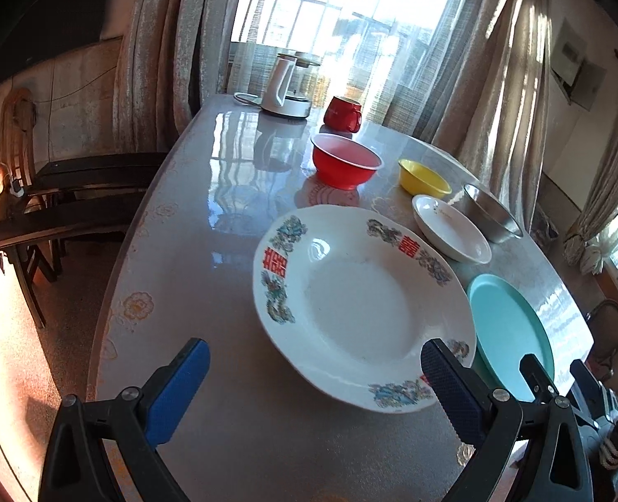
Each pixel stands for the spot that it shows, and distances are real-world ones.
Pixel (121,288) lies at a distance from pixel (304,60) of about 59.2 cm.
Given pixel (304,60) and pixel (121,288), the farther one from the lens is pixel (304,60).
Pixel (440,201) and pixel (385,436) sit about 37.8 cm from each other.
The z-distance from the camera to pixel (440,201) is 39.3 cm.
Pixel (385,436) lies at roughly 13.6 cm from the camera.
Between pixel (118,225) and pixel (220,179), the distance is 65.1 cm.
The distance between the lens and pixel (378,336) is 18.8 cm.
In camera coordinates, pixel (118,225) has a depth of 68.1 cm.
